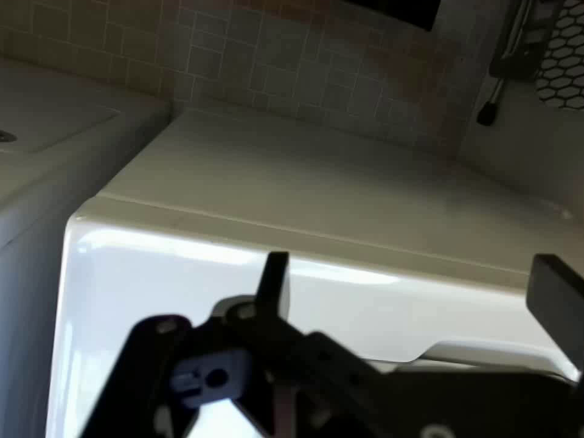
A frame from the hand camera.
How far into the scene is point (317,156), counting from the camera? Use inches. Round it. 26 in
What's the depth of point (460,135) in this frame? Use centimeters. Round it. 102 cm
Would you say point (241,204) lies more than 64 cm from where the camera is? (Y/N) N
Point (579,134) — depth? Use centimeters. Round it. 71 cm
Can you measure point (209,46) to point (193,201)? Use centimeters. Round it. 65 cm
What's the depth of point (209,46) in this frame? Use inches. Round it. 36 in
